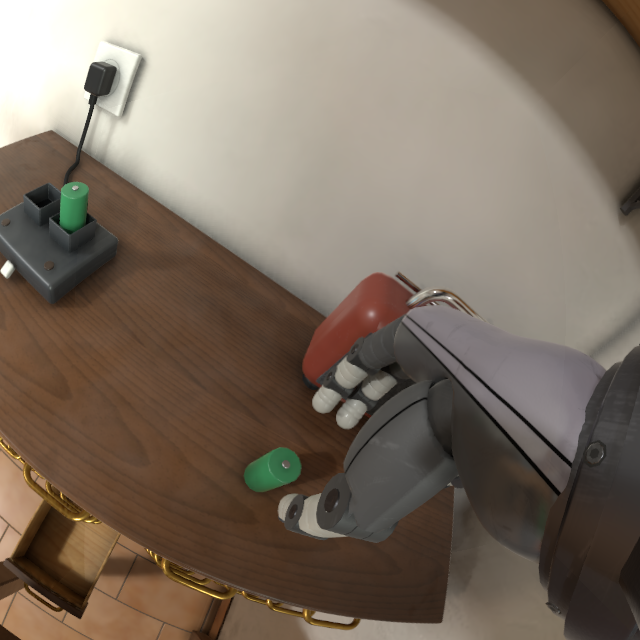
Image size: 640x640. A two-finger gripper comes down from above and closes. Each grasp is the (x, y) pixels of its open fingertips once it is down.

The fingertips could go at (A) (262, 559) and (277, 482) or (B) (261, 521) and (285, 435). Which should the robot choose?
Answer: B

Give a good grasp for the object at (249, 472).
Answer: [[252, 445], [281, 501]]

